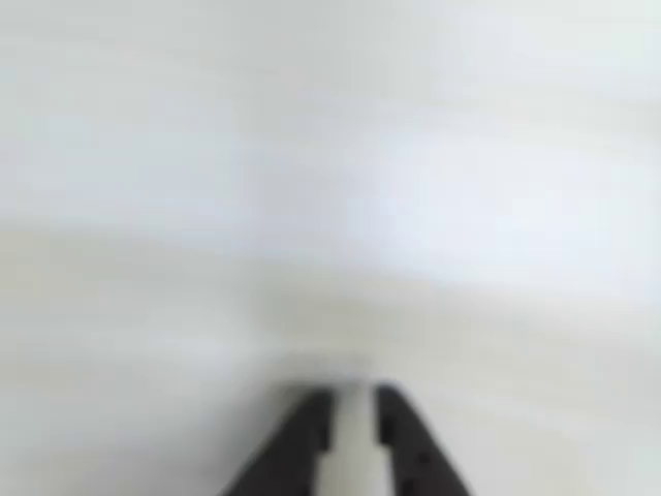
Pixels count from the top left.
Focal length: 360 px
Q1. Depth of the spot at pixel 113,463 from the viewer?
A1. 0.113 m.

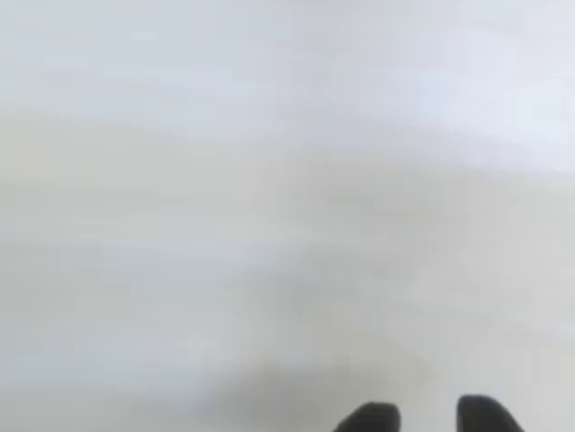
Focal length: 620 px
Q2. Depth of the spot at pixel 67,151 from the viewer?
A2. 0.155 m.

